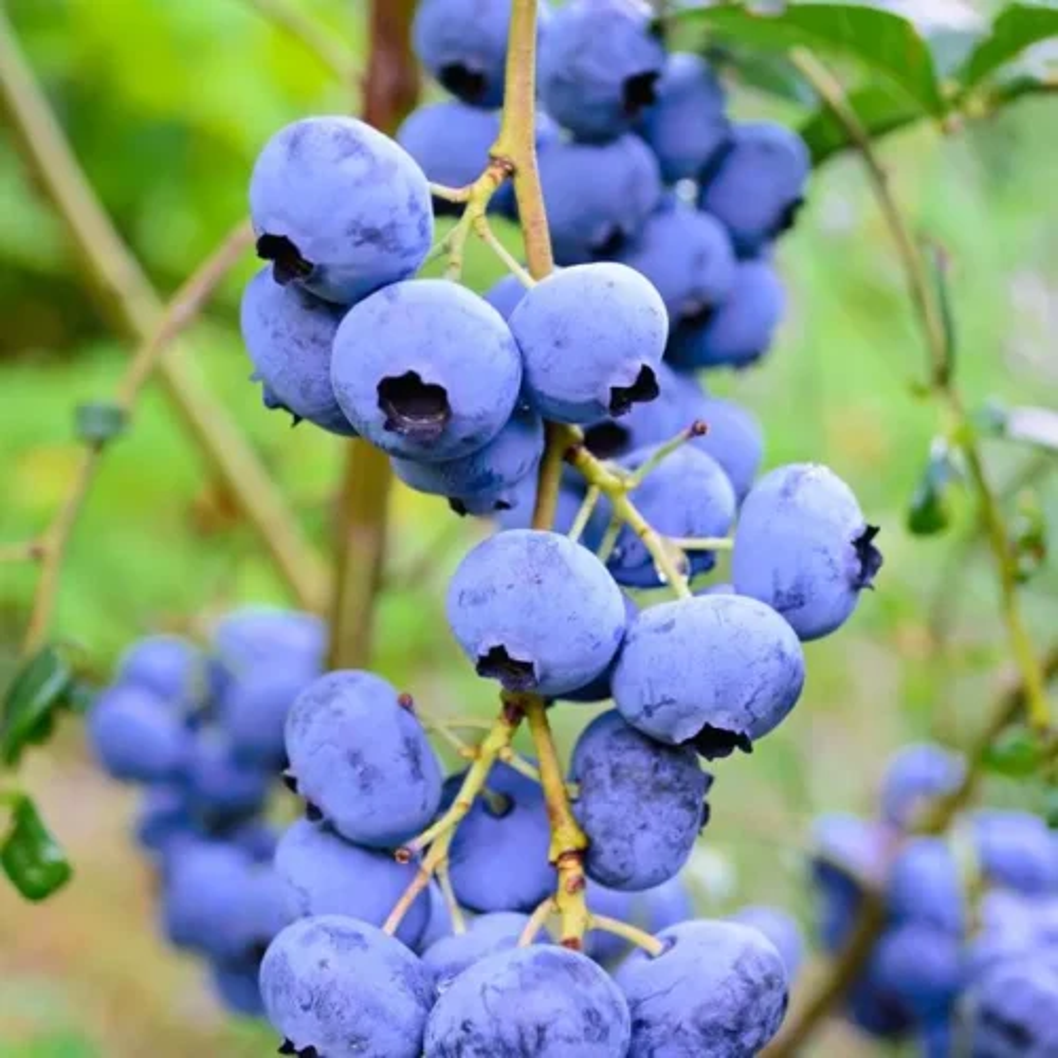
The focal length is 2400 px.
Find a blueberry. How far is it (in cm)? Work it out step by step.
Location: (339, 208)
Edges: (267, 142), (411, 274)
Apparent span = √((411 − 267)² + (274 − 142)²) = 195 px
Actual span ≈ 1.6 cm
Distance = focal length × actual span ÷ apparent span = 2400 × 1.6 ÷ 195 = 19.7 cm
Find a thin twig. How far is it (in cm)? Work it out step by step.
Location: (125, 409)
Edges: (24, 650), (244, 223)
Apparent span = √((244 − 24)² + (650 − 223)²) = 480 px
Actual span ≈ 5.4 cm
Distance = focal length × actual span ÷ apparent span = 2400 × 5.4 ÷ 480 = 27.0 cm
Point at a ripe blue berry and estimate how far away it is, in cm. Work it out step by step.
Location: (426, 371)
Edges: (337, 335), (513, 405)
Apparent span = √((513 − 337)² + (405 − 335)²) = 189 px
Actual span ≈ 1.5 cm
Distance = focal length × actual span ÷ apparent span = 2400 × 1.5 ÷ 189 = 19.0 cm
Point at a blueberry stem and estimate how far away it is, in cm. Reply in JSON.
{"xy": [627, 934], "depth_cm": 20.3}
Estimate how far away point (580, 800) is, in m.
0.205
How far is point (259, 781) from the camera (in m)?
0.323
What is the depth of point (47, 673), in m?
0.273
